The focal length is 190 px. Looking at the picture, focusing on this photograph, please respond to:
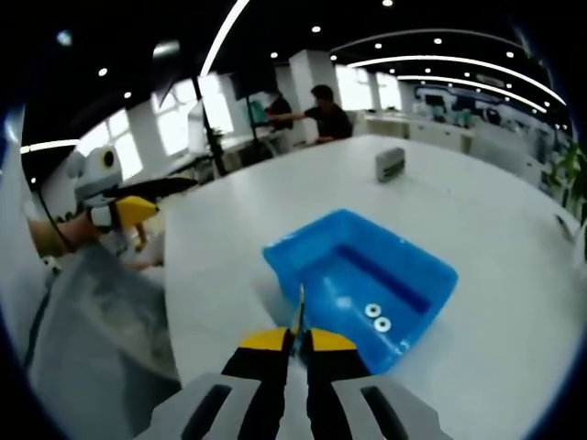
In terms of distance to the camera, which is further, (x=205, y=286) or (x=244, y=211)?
(x=244, y=211)

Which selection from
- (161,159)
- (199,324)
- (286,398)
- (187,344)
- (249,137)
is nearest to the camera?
(286,398)

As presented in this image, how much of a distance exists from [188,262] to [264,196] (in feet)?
0.805

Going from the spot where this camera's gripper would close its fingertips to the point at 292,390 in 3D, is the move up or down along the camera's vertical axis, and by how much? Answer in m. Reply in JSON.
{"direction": "down", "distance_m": 0.073}

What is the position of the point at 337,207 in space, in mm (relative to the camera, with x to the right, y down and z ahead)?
(79, -51, 365)

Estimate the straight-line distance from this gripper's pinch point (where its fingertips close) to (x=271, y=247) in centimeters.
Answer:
10.2

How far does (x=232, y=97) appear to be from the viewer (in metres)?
3.204

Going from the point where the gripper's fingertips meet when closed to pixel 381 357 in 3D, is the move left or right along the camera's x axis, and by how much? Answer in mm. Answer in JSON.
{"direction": "right", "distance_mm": 71}

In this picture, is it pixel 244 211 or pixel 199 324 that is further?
pixel 244 211

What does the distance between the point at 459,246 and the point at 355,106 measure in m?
5.469

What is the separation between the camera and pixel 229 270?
270 mm

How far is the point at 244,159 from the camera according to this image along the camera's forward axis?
247.9cm

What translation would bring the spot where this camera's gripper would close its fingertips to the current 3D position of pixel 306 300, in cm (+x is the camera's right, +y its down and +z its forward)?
(0.8, 1.1, 8.0)

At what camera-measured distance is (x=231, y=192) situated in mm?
548

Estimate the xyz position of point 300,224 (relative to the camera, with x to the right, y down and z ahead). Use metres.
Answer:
(0.007, -0.018, 0.339)

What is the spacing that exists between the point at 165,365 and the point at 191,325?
2.72 inches

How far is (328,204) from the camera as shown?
1.241 ft

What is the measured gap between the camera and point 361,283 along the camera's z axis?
0.210 m

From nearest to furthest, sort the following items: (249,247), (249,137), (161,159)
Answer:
(249,247), (249,137), (161,159)

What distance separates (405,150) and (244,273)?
77.1 cm

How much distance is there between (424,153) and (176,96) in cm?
424.6

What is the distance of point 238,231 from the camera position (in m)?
0.356

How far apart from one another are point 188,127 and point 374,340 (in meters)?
1.141

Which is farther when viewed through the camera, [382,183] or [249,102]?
[249,102]

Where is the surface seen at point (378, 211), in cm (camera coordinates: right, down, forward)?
(15.0, -4.2, 33.0)

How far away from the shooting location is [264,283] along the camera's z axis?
240 mm

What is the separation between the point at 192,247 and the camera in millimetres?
341
